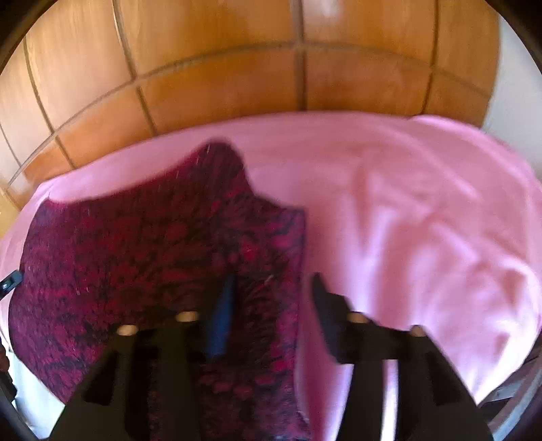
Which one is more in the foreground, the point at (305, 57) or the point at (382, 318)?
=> Closer: the point at (382, 318)
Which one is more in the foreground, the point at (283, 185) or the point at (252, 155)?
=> Closer: the point at (283, 185)
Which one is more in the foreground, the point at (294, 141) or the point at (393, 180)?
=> Closer: the point at (393, 180)
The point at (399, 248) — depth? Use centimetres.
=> That's 18.8 centimeters.
